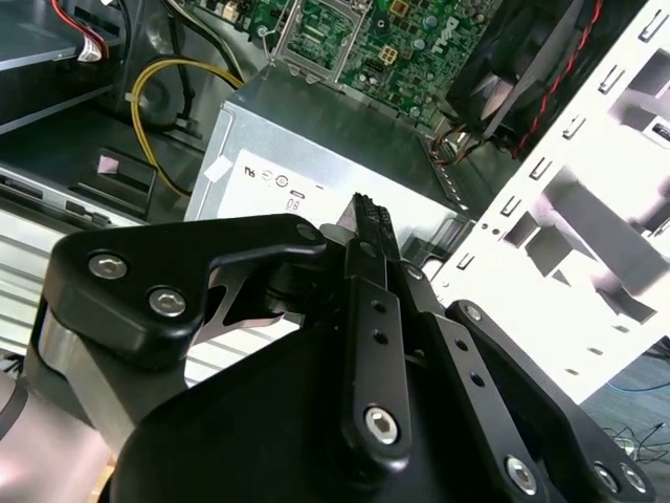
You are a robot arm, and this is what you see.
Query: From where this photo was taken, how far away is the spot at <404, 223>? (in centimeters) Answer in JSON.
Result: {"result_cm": 22.8}
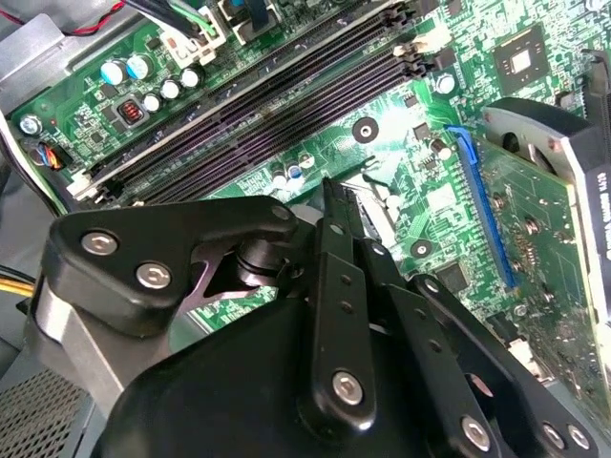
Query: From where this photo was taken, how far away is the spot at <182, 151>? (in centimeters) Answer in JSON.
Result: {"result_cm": 16.1}
